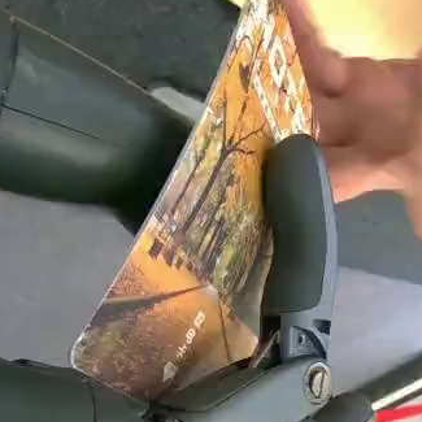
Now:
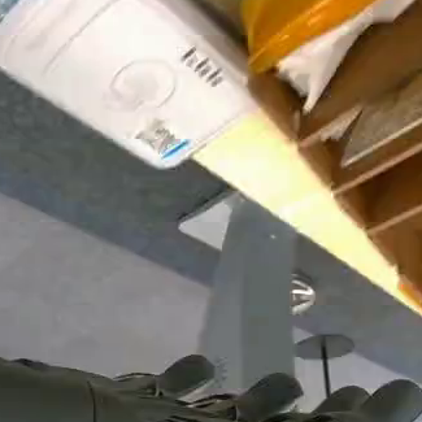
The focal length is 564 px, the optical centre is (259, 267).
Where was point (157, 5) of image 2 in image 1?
out of view
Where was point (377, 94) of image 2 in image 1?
out of view
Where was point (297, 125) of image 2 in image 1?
out of view
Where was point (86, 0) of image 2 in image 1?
out of view
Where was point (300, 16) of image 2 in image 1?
out of view
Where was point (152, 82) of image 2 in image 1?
out of view
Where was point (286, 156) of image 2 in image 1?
out of view
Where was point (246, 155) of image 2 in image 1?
out of view
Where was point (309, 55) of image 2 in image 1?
out of view
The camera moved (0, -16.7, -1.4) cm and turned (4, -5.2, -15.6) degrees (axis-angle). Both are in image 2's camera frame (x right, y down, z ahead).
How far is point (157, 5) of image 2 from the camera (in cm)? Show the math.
Match in image 1: out of view, so can't triangulate
Depth: about 22.9 cm
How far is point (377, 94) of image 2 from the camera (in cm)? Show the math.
Match in image 1: out of view, so can't triangulate
Depth: about 20.6 cm
